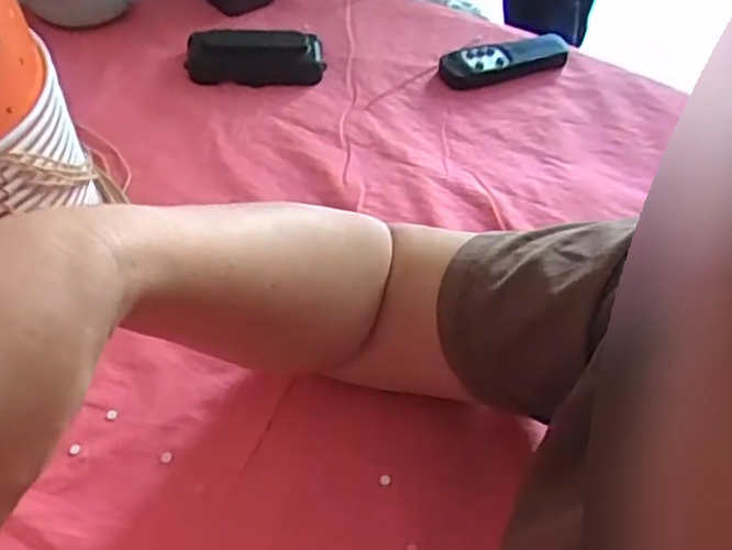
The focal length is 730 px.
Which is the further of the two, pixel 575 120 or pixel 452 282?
pixel 575 120

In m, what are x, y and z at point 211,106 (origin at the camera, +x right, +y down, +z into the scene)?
(-0.120, -0.131, 0.563)

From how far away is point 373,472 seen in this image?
379 millimetres

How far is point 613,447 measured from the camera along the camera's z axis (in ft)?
0.913

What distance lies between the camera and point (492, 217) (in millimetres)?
496

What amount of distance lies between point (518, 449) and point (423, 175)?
218 mm

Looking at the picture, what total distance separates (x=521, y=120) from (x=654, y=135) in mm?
111

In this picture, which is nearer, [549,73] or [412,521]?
[412,521]

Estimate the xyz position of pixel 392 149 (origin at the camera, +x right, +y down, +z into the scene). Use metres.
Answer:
(0.020, -0.094, 0.544)

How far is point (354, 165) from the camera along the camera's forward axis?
1.722ft

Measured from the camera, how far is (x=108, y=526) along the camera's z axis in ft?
1.152

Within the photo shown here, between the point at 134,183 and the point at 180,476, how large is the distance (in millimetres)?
220

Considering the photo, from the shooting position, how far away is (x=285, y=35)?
58.9 centimetres

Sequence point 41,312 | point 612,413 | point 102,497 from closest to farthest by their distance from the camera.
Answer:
point 41,312, point 612,413, point 102,497

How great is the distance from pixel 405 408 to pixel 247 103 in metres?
0.291

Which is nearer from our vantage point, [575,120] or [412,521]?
[412,521]

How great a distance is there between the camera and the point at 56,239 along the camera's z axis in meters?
0.213

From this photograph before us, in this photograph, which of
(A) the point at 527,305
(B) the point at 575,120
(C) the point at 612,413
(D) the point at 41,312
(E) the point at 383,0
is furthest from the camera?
(E) the point at 383,0

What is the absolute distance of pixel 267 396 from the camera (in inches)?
15.12

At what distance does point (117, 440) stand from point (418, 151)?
29.7 cm

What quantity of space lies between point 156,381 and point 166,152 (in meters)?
0.193

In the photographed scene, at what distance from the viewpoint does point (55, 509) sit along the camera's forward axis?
13.96 inches

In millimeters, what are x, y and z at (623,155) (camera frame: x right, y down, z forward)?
(204, -94, 573)
